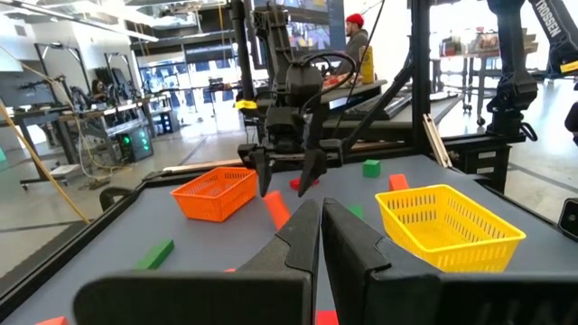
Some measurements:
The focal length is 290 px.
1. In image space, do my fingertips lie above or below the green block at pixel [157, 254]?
Above
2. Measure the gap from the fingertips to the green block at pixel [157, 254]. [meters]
Approximately 0.399 m
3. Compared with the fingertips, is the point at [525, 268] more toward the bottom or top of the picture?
Bottom
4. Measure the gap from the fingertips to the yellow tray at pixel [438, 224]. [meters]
Approximately 0.392 m
